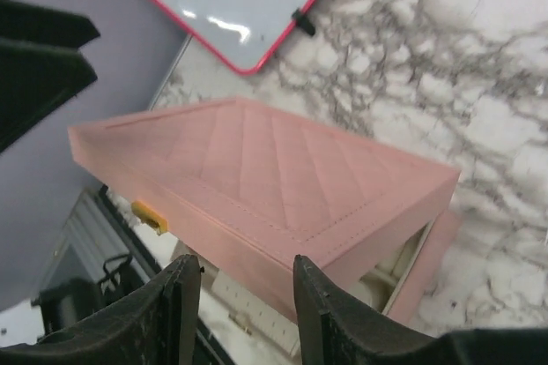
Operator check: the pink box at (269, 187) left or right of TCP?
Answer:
Right
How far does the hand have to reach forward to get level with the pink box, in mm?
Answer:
Approx. 73mm
